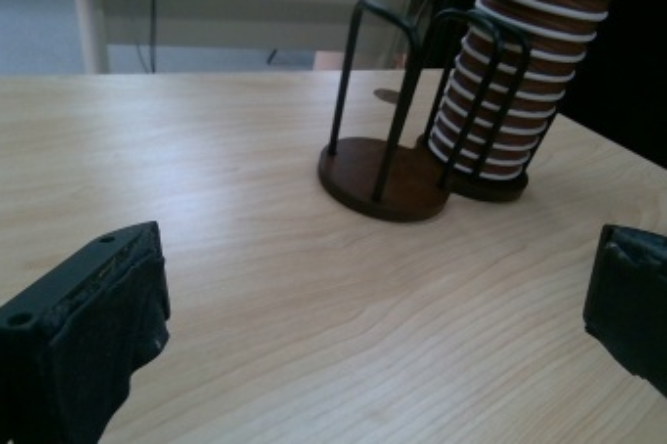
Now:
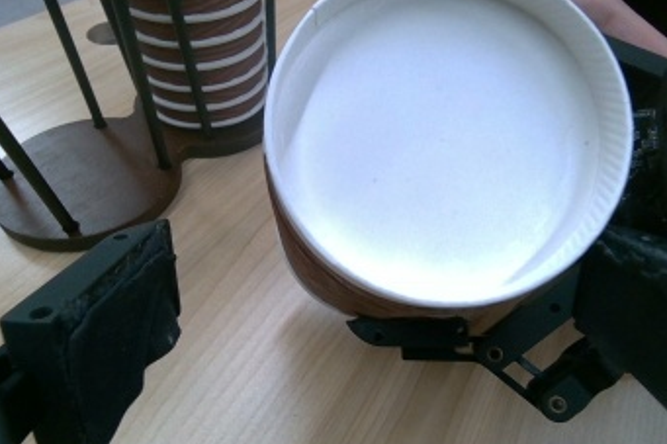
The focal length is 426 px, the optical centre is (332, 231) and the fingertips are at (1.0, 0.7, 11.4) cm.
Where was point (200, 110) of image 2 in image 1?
[480, 159]
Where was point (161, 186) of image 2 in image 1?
[434, 199]
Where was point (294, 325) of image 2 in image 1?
[543, 325]
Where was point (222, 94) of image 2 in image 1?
[499, 153]
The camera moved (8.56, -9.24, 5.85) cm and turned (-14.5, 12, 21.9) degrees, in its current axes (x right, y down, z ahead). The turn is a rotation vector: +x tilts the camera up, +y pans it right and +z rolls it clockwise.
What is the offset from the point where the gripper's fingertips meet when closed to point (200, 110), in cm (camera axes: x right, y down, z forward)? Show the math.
In image 1: (480, 159)
Lens distortion: small
Without the rotation = (480, 159) rotated by (14.5, -12, -21.9) degrees = (336, 11)
Parallax in x = 336 - 200 = 136 px
Pixels from centre = 336 - 332 = 4 px
Depth = (focal length * move right - pixels from centre * move ahead) / parallax = (426 * 8.56 - 4 * 5.85) / 136 = (3646.56 - 23.4) / 136 = 3623.16 / 136 = 26.6 cm
Right of the camera = (x - centre x) * depth / focal length = (200 - 332) * 26.6 / 426 = -8.2 cm
Down from the camera = (y - centre y) * depth / focal length = (110 - 231) * 26.6 / 426 = -7.6 cm
Offset = (right, down, depth) - fingertips = (-8.2, -7.6, 26.6) - (1.0, 0.7, 11.4) = (-9.2, -8.3, 15.2) cm
Between the fingers? no
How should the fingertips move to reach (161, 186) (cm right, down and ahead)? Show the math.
In image 1: (434, 199)
Lens distortion: small
Without the rotation = (434, 199) rotated by (14.5, -12, -21.9) degrees = (307, 70)
Parallax in x = 307 - 161 = 146 px
Pixels from centre = 307 - 332 = -25 px
Depth = (focal length * move right - pixels from centre * move ahead) / parallax = (426 * 8.56 - (-25) * 5.85) / 146 = (3646.56 - (-146.25)) / 146 = 3792.81 / 146 = 26.0 cm
Right of the camera = (x - centre x) * depth / focal length = (161 - 332) * 26.0 / 426 = -10.4 cm
Down from the camera = (y - centre y) * depth / focal length = (186 - 231) * 26.0 / 426 = -2.7 cm
Offset = (right, down, depth) - fingertips = (-10.4, -2.7, 26.0) - (1.0, 0.7, 11.4) = (-11.4, -3.4, 14.6) cm
Between the fingers? no
